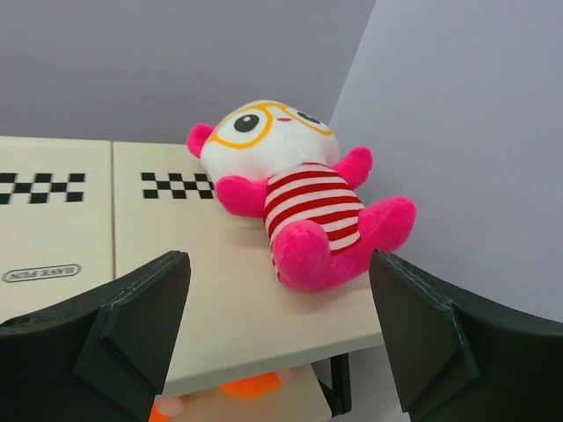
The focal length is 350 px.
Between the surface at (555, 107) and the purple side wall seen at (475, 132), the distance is 6.2 centimetres.
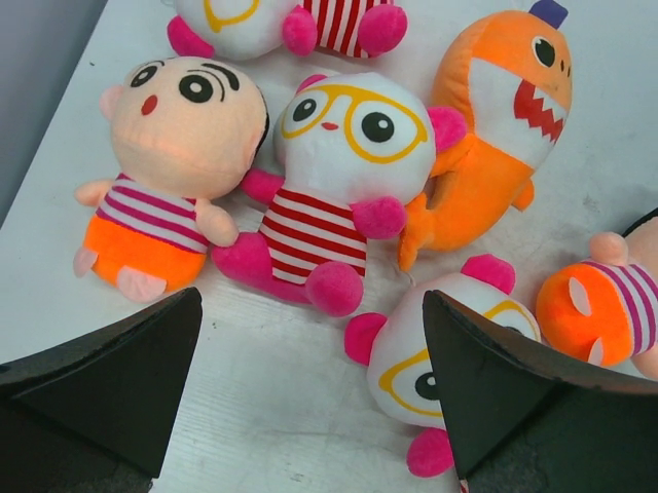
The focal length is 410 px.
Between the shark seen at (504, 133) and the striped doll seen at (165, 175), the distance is 24.3 centimetres.
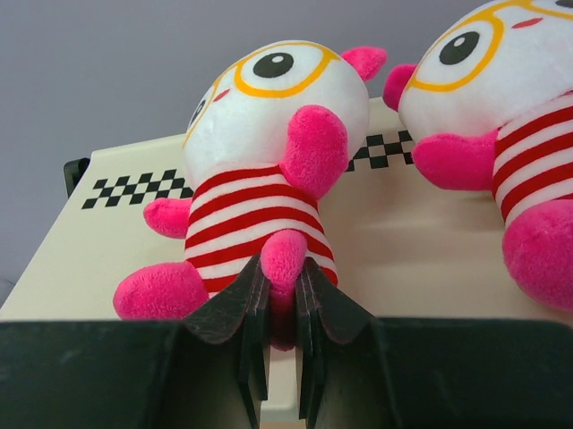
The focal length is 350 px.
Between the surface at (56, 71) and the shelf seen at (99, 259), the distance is 29.2 centimetres.
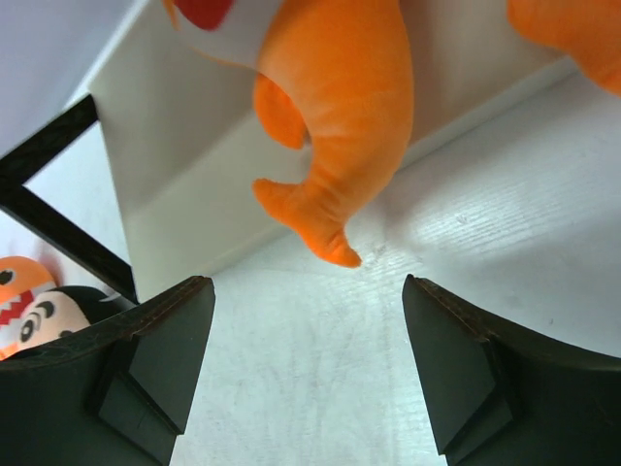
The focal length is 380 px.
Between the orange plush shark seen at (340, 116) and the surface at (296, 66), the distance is 3.1 centimetres.
